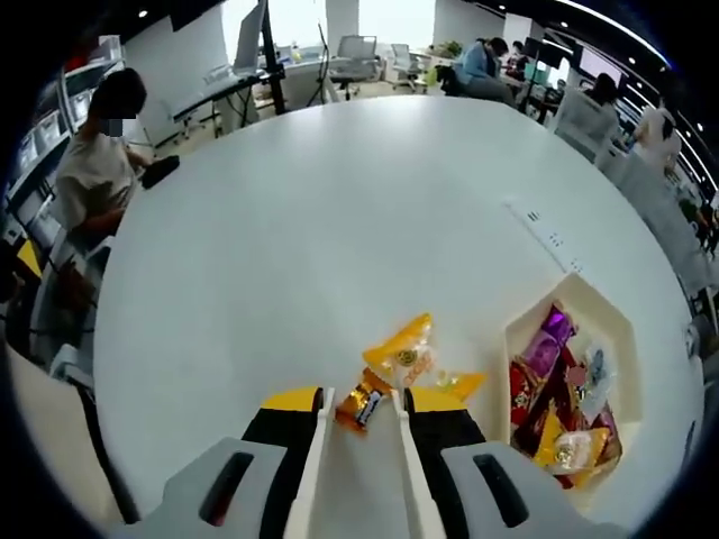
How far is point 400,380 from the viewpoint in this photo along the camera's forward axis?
0.446 ft

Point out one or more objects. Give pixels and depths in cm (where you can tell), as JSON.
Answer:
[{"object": "yellow packet", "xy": [400, 350], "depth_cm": 14.7}, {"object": "white power strip", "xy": [545, 237], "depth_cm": 22.3}, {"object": "cream hexagonal container", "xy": [509, 343]}, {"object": "small orange-wrapped snack", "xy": [362, 407], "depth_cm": 13.5}, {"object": "white table", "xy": [303, 225], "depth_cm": 22.9}]

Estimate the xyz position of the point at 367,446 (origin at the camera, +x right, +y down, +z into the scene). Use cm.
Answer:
(0.3, 11.0, 12.6)

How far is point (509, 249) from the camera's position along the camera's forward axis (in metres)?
0.211

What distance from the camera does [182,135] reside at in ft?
8.385

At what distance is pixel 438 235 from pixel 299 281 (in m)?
0.136

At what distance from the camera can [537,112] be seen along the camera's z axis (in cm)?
206.0

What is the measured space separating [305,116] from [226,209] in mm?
306

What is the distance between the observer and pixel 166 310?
0.579 ft

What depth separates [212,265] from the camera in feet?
0.671

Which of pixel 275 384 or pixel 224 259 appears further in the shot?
pixel 224 259

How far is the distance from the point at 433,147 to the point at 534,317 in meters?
0.291

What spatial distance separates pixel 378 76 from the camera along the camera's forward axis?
10.647ft

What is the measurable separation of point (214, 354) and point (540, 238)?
352 millimetres

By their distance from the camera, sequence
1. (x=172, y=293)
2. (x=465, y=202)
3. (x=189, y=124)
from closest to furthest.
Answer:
1. (x=172, y=293)
2. (x=465, y=202)
3. (x=189, y=124)

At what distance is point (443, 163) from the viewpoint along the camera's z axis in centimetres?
29.5

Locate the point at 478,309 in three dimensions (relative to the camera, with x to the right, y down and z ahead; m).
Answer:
(0.093, 0.027, 0.178)

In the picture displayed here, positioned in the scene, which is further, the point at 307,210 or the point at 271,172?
the point at 271,172
